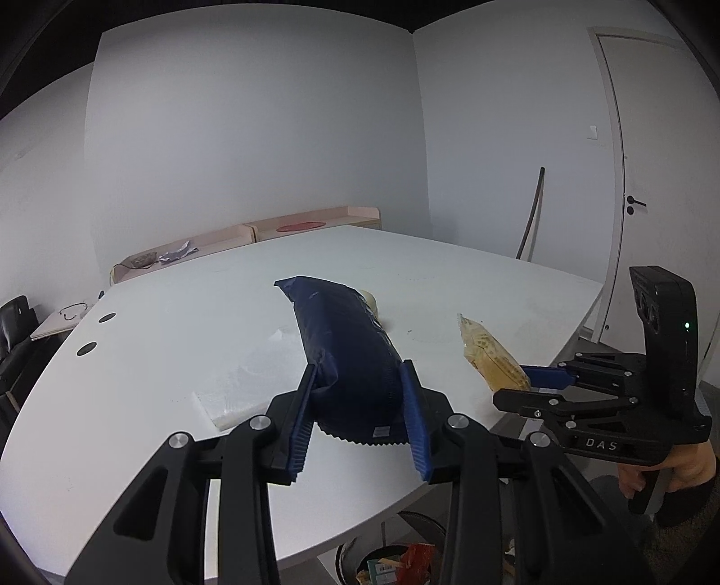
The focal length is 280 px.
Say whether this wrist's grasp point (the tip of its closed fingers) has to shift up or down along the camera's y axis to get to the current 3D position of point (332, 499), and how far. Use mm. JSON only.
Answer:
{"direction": "down", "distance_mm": 106}

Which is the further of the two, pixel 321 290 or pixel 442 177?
pixel 442 177

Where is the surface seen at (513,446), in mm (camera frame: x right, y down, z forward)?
(50, 48, 72)

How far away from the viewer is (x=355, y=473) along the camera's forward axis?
178 mm

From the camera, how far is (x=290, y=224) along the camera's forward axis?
1.727 meters

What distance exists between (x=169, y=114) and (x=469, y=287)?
186.1cm

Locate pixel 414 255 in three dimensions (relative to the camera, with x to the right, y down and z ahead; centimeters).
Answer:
(14.7, -11.8, 75.0)

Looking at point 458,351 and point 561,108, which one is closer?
point 458,351

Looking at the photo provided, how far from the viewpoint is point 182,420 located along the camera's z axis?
0.739ft

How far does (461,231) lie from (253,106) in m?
1.864

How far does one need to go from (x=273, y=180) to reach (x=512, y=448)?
6.116 feet

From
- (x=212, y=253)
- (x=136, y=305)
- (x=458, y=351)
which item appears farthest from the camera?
(x=212, y=253)

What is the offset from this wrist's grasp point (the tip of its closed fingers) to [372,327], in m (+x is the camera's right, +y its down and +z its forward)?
(0.007, -0.019, 0.023)

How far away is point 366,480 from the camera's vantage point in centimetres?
17.0

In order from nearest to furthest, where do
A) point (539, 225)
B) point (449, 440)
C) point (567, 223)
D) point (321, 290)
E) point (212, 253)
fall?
point (449, 440) < point (321, 290) < point (212, 253) < point (567, 223) < point (539, 225)

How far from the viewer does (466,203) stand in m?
2.058

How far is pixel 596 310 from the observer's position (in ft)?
4.463

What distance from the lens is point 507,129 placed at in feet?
5.022

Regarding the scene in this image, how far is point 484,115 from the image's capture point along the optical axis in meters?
1.628

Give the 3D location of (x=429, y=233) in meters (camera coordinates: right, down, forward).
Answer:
(0.635, -0.612, 2.498)

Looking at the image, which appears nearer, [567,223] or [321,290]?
[321,290]

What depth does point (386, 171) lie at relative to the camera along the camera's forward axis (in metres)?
2.066

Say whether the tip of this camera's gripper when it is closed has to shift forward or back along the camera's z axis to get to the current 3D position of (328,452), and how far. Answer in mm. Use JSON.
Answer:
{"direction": "forward", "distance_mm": 67}

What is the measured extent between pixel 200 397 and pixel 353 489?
204 millimetres

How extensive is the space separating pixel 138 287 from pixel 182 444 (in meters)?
1.000

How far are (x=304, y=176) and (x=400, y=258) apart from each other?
1334mm

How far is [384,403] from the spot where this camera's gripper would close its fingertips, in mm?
23
